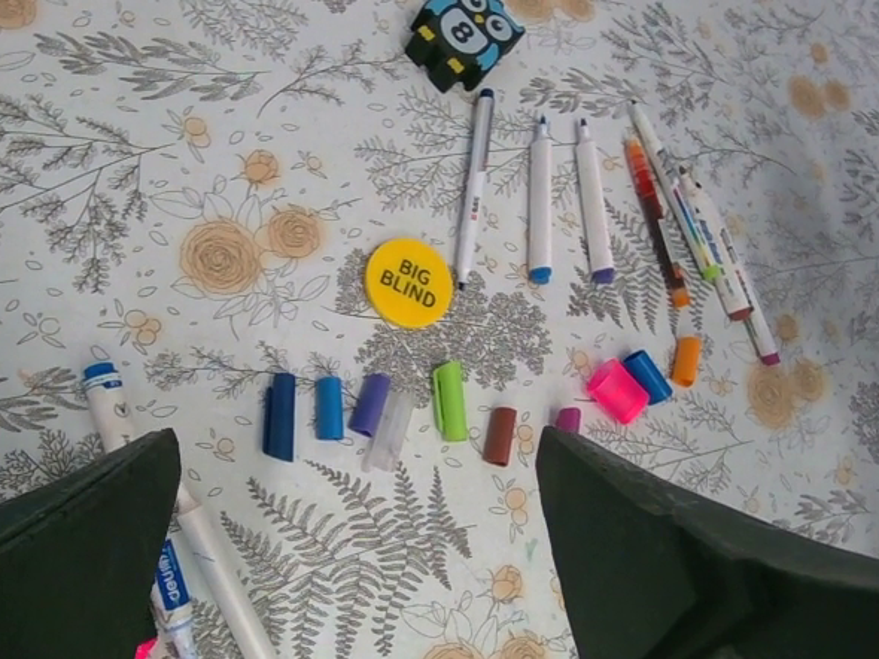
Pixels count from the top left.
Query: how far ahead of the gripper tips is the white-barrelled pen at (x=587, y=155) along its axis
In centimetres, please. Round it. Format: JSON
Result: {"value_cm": 28}
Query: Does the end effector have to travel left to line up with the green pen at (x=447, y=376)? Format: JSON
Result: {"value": false}
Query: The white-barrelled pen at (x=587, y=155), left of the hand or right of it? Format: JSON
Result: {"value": "right"}
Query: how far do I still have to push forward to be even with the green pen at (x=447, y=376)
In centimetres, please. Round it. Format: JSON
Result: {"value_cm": 13}
